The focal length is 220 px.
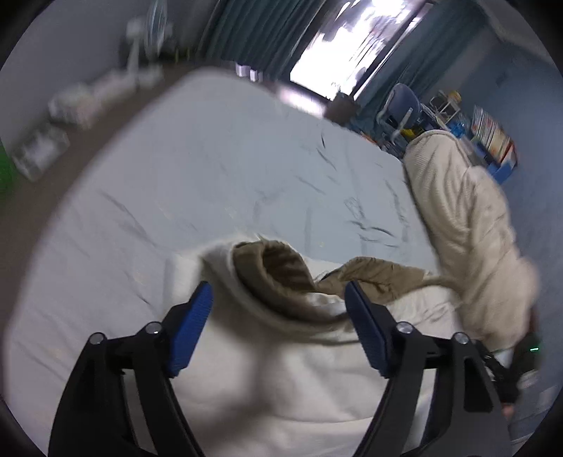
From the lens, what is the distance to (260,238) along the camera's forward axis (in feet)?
1.16

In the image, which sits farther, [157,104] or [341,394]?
[157,104]

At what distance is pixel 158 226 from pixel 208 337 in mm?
171

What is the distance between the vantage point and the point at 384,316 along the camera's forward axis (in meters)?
0.08

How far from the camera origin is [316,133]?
67.1cm

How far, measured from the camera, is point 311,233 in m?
0.42

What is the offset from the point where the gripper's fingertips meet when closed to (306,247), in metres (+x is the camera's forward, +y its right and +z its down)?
(0.262, 0.048, -0.003)

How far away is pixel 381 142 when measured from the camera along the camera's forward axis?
4.793 feet

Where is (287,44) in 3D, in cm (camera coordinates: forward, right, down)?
(143.2, 7.0, -169.4)

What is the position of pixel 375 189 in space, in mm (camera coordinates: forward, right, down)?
(665, 319, -135)

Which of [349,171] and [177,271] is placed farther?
[349,171]

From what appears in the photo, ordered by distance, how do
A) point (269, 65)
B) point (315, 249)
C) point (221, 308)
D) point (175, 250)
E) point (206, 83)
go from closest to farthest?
1. point (221, 308)
2. point (175, 250)
3. point (315, 249)
4. point (206, 83)
5. point (269, 65)

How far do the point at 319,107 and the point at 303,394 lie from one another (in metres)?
2.25

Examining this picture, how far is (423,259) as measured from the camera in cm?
61.4

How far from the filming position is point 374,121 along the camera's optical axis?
5.979 feet

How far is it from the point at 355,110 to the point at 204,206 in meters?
1.85

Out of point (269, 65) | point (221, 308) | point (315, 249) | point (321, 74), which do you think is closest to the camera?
point (221, 308)

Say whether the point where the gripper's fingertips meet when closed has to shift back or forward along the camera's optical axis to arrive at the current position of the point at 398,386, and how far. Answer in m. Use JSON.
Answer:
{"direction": "back", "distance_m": 0.087}

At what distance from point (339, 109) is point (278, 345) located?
191.9 centimetres

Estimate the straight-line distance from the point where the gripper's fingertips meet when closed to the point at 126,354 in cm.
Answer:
9.5

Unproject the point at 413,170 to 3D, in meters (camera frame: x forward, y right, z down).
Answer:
(0.835, 0.616, -0.276)

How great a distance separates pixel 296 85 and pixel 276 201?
2158 mm

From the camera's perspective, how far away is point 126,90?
86.6cm

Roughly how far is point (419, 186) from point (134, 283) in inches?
39.87

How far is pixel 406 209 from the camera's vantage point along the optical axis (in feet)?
2.38

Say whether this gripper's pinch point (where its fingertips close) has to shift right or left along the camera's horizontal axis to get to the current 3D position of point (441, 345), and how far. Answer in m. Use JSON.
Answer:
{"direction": "right", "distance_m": 0.063}

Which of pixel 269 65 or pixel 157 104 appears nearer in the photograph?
pixel 157 104
